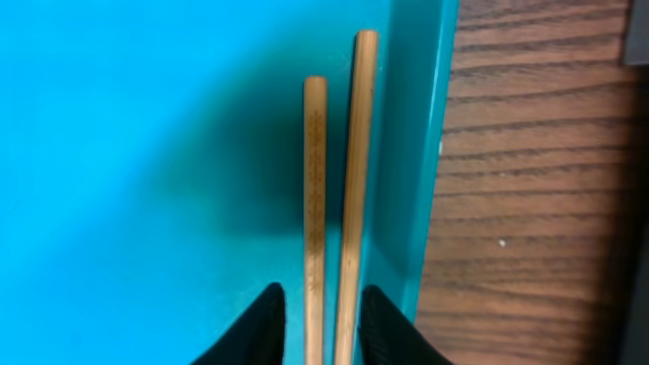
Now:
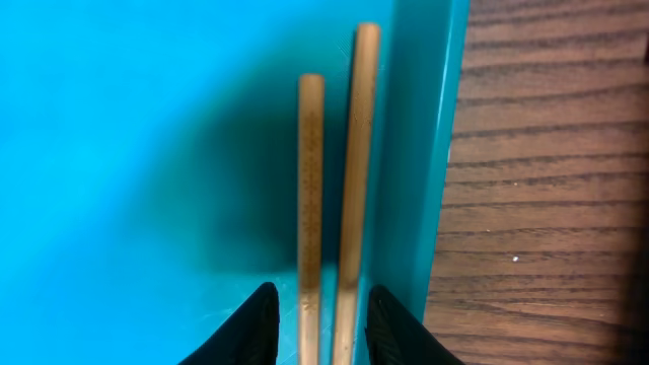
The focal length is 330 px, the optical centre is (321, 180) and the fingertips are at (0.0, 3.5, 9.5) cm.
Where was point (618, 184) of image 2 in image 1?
[594, 174]
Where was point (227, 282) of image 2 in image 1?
[239, 264]
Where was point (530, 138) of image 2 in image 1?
[515, 133]
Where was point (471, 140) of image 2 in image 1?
[460, 135]
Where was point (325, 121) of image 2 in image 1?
[327, 117]
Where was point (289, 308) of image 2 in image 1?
[297, 287]
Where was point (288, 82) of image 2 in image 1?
[291, 81]
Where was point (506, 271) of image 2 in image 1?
[494, 254]
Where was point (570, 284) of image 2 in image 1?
[551, 265]
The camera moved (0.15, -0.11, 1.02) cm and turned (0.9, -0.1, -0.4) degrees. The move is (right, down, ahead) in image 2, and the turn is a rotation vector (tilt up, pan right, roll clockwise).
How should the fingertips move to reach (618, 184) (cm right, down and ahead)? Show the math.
Same point in image 1: (594, 174)
Lens distortion: small
Without the rotation = (594, 174) rotated by (-0.9, 0.1, 0.4) degrees = (595, 181)
Shift in x = 595 - 618 = -23 px
Pixels from centre = 595 - 321 = 274 px
Depth = (focal length * move right - pixels from centre * move ahead) / shift = (330 * 0.15 - 274 * 1.02) / (-23) = (49.5 - 279.48) / (-23) = -229.98 / (-23) = 10.0 cm
Right of the camera = (x - centre x) * depth / focal length = (618 - 321) * 10.0 / 330 = 9.0 cm
Down from the camera = (y - centre y) * depth / focal length = (184 - 180) * 10.0 / 330 = 0.1 cm
Offset = (right, down, depth) - fingertips = (9.0, 0.1, 10.0) - (0.0, 3.5, 9.5) = (9.0, -3.4, 0.5) cm
Would the fingertips close on that exact spot? no
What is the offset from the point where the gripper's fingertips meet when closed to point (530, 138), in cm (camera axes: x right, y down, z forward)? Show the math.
Same point in image 1: (515, 133)
Lens distortion: small
Without the rotation = (515, 133) rotated by (-0.9, 0.1, 0.4) degrees = (516, 140)
Shift in x = 516 - 530 = -14 px
Pixels from centre = 516 - 321 = 195 px
Depth = (focal length * move right - pixels from centre * move ahead) / shift = (330 * 0.15 - 195 * 1.02) / (-14) = (49.5 - 198.9) / (-14) = -149.4 / (-14) = 10.7 cm
Right of the camera = (x - centre x) * depth / focal length = (530 - 321) * 10.7 / 330 = 6.8 cm
Down from the camera = (y - centre y) * depth / focal length = (138 - 180) * 10.7 / 330 = -1.4 cm
Offset = (right, down, depth) - fingertips = (6.8, -1.4, 10.7) - (0.0, 3.5, 9.5) = (6.8, -4.9, 1.2) cm
Would the fingertips close on that exact spot? no
